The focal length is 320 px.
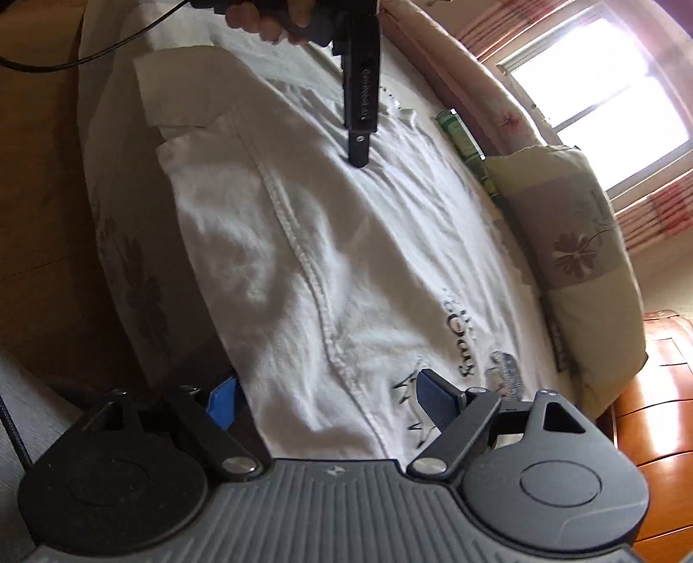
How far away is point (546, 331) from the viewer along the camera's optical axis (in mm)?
539

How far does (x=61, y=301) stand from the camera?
0.360m

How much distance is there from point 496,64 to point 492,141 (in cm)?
199.7

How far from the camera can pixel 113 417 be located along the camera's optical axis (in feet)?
0.231

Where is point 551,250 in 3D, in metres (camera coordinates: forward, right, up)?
(0.586, 0.471, 0.103)

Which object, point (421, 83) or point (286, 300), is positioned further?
point (421, 83)

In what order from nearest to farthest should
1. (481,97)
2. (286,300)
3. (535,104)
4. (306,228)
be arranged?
(286,300)
(306,228)
(481,97)
(535,104)

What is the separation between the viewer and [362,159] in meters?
0.237

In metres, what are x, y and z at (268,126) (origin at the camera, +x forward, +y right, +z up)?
(0.197, -0.046, 0.118)

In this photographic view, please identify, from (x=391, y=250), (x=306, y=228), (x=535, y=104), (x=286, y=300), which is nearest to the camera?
(x=286, y=300)

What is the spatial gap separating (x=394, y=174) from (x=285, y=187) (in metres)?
0.165

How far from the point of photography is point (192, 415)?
0.242 feet

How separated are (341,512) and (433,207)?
1.125 feet

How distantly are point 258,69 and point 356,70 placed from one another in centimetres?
13.0

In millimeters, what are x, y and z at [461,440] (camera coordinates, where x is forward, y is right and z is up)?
(64, 29, -32)

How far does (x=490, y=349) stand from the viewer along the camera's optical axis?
294 millimetres

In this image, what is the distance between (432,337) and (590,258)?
0.594 m

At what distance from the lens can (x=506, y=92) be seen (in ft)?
2.465

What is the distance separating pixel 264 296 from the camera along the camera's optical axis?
0.526ft

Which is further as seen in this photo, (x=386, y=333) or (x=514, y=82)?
(x=514, y=82)

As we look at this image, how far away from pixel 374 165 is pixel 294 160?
11.3 centimetres

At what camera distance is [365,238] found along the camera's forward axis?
21.8 cm

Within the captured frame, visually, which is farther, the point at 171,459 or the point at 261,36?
the point at 261,36
